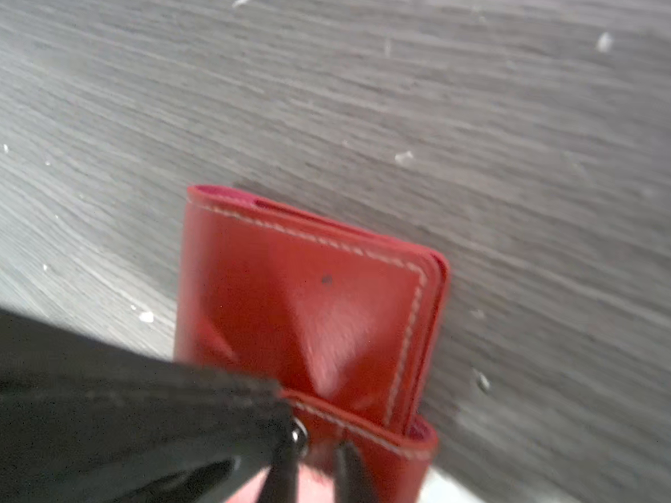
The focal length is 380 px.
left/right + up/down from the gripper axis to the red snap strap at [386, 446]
right 1.3 centimetres / up 1.2 centimetres

